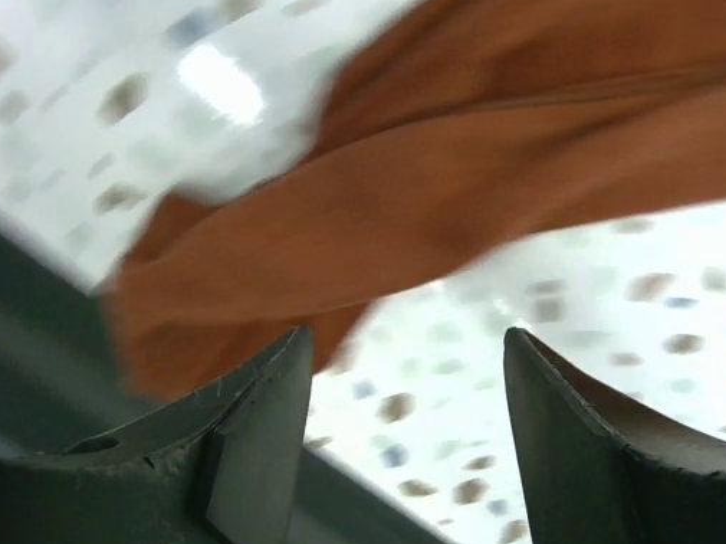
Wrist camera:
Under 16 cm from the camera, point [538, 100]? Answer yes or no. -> no
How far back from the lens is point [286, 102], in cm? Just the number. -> 26.0
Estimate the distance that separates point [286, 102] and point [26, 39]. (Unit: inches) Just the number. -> 4.6
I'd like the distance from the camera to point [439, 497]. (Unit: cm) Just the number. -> 32.7
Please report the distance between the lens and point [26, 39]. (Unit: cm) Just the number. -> 26.2
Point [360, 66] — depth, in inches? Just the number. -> 9.7
